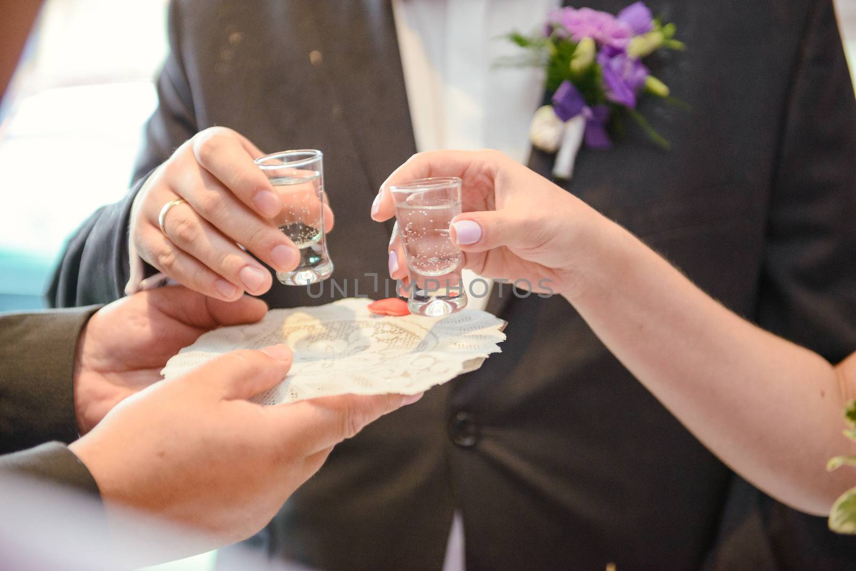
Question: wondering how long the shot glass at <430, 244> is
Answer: 7.1 centimeters

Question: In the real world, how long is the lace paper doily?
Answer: 18.4 centimeters

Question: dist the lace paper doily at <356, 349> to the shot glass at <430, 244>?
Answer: 7.6 centimeters

